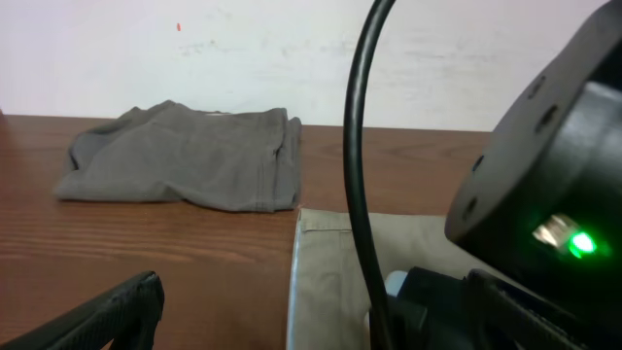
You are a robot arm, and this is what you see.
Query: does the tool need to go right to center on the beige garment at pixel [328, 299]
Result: yes
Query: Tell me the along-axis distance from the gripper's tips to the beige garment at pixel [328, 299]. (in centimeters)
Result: 13.5 cm forward.
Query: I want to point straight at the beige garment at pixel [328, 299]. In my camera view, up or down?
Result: Nudge it down.
